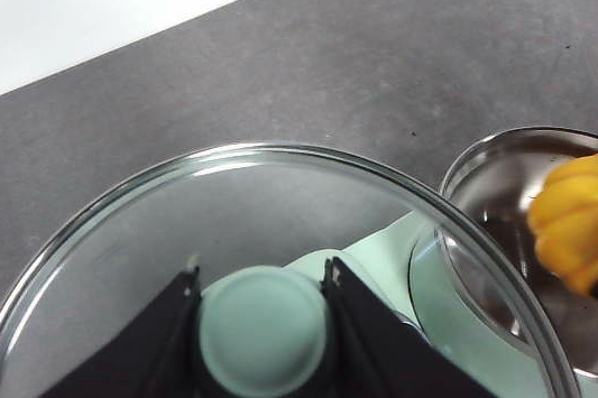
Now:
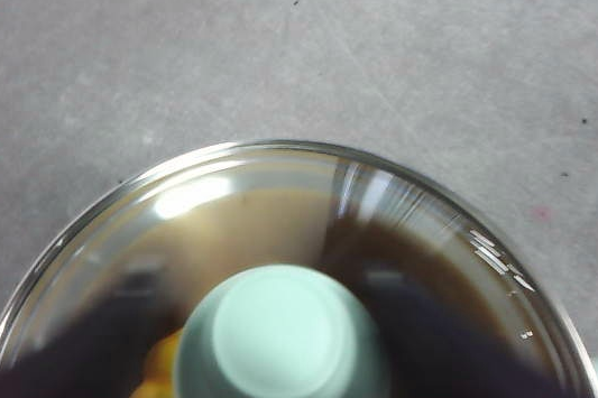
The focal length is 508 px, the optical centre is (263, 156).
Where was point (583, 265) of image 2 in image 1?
out of view
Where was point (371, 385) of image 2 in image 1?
moved
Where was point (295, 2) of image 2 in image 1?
[567, 47]
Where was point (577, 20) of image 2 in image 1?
out of view
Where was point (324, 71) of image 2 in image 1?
[580, 104]
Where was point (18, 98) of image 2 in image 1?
[351, 59]
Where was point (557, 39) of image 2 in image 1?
out of view
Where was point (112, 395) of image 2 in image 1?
on the gripper
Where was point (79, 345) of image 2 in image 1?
on the gripper
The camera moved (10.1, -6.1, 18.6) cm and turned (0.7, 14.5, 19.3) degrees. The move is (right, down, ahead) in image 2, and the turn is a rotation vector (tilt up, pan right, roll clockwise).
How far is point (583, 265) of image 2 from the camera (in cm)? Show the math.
In image 1: out of view, so can't triangulate
Depth by eye ≈ 29.4 cm
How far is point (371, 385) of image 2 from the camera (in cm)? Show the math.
In image 1: it moved, so can't triangulate
Depth by eye ≈ 9.8 cm
